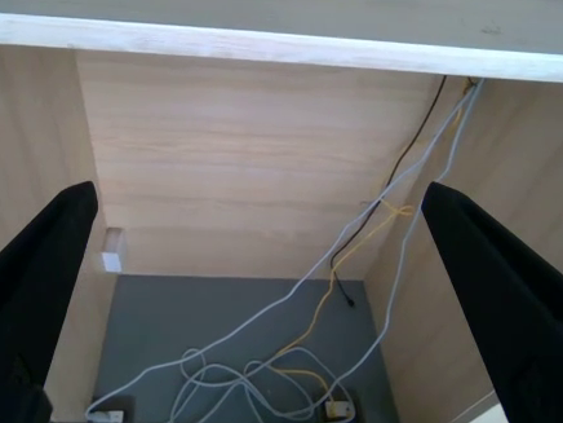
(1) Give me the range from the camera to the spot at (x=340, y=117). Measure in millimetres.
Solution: Somewhere near 906 mm.
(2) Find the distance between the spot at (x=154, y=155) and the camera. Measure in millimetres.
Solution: Maybe 915 mm.
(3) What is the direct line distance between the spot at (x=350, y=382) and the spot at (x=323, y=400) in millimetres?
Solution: They're about 91 mm apart.
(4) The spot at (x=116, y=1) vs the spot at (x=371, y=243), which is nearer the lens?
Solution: I'd say the spot at (x=116, y=1).
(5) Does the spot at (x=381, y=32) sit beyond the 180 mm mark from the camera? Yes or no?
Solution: Yes.
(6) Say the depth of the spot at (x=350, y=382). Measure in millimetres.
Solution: Estimated at 1141 mm.
